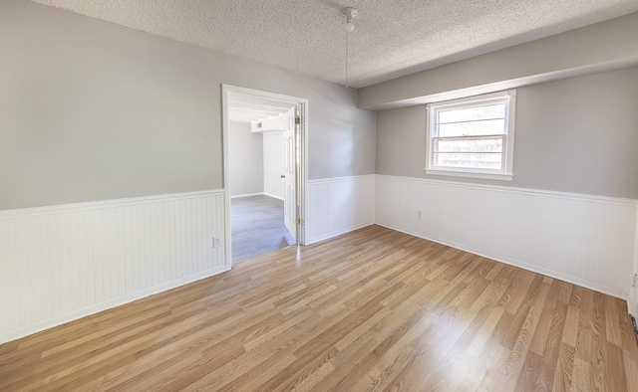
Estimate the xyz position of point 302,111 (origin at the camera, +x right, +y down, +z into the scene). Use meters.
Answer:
(-0.23, -1.19, 3.76)

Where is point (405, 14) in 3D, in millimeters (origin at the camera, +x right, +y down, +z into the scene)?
(688, -1452, 2127)

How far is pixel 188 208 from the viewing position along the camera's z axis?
2.81 metres

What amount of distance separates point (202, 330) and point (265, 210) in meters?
4.38

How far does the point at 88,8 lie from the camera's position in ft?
6.71

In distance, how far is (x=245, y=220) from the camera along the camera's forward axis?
5.45 metres

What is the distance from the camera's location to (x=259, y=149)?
347 inches

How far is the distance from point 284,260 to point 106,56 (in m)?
2.70

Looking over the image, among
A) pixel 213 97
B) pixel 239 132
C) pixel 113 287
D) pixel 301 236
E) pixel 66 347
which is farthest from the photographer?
pixel 239 132

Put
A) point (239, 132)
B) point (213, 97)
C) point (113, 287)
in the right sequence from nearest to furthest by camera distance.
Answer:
point (113, 287), point (213, 97), point (239, 132)

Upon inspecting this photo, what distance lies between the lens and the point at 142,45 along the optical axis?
7.91 ft

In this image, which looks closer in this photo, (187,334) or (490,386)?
(490,386)

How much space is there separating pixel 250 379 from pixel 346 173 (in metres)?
3.33

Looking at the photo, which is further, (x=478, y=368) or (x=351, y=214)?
(x=351, y=214)

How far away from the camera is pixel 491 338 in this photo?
198cm

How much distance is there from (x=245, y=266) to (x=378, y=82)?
3.24 meters

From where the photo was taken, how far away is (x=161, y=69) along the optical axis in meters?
2.53

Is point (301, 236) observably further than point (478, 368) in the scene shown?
Yes

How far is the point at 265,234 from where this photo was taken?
14.8ft

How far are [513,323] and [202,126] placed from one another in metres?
3.39

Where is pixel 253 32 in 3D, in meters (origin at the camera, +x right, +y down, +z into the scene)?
(-0.59, -1.49, 2.43)

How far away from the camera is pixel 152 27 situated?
234cm

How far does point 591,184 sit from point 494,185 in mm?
877
